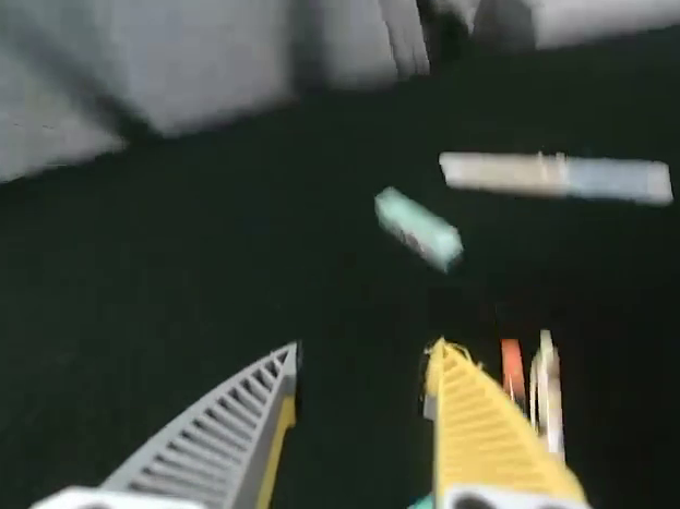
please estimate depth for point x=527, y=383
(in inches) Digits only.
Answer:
10.8
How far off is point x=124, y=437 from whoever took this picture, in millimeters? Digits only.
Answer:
279
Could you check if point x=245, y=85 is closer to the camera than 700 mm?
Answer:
yes
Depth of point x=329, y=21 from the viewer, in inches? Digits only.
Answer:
19.1
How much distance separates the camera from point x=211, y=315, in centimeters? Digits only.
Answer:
31.5
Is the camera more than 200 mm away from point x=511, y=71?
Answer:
yes
